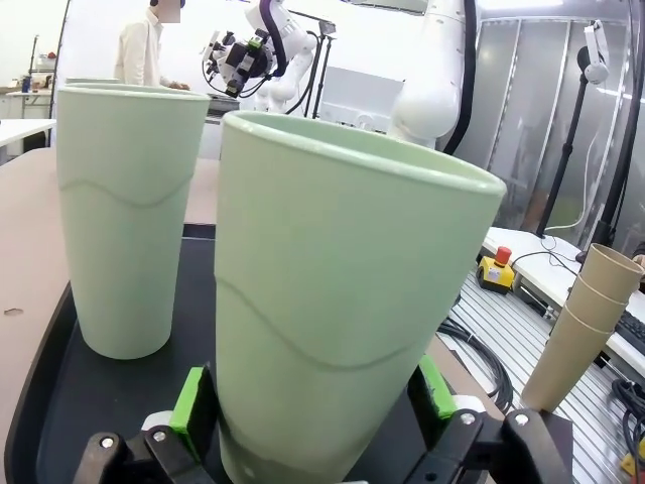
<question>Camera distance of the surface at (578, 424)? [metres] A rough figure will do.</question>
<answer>0.4m</answer>
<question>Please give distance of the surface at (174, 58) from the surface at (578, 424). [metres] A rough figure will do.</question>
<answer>2.9m</answer>
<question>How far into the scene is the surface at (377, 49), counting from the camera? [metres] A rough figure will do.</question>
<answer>2.7m</answer>
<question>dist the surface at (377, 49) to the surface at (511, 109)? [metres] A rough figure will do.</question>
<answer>1.3m</answer>
